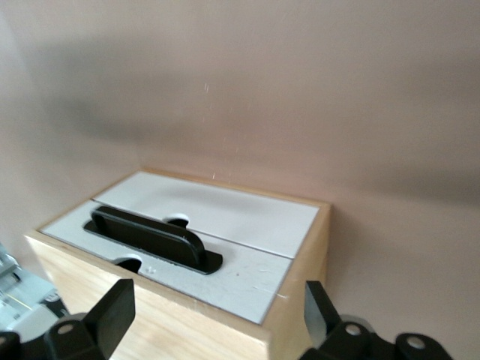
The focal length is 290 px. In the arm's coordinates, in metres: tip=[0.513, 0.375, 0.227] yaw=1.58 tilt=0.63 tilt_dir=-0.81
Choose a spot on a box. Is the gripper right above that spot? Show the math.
Box: at (241, 311)
Going straight down, the gripper lands at: (322, 143)
Offset right in the picture ≈ -0.010 m
Offset up in the picture ≈ -0.081 m
Picture right, in the arm's axes = (cos(yaw), sin(yaw)) = (cos(1.58), sin(1.58)) = (-0.009, 1.000)
Picture up, in the arm's axes = (-sin(yaw), cos(yaw)) = (-1.000, -0.009)
Move = offset right × picture right + offset up × picture up = -0.010 × (-0.009, 1.000) + (-0.081) × (-1.000, -0.009) = (0.081, -0.009) m
Goal = tip + move = (0.513, 0.375) + (0.081, -0.009) = (0.594, 0.366) m
Length of the move = √(0.081² + (-0.009)²) = 0.081 m
Lined up (within 0.02 m)? 0.081 ≥ 0.02, so no
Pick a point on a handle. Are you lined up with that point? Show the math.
Handle: at (169, 241)
Going straight down, the gripper lands at: (322, 143)
Offset right in the picture ≈ -0.107 m
Offset up in the picture ≈ -0.067 m
Picture right, in the arm's axes = (cos(yaw), sin(yaw)) = (cos(1.58), sin(1.58)) = (-0.009, 1.000)
Picture up, in the arm's axes = (-sin(yaw), cos(yaw)) = (-1.000, -0.009)
Move = offset right × picture right + offset up × picture up = -0.107 × (-0.009, 1.000) + (-0.067) × (-1.000, -0.009) = (0.068, -0.106) m
Goal = tip + move = (0.513, 0.375) + (0.068, -0.106) = (0.581, 0.269) m
Length of the move = √(0.068² + (-0.106)²) = 0.126 m
Lined up (within 0.02 m)? 0.126 ≥ 0.02, so no
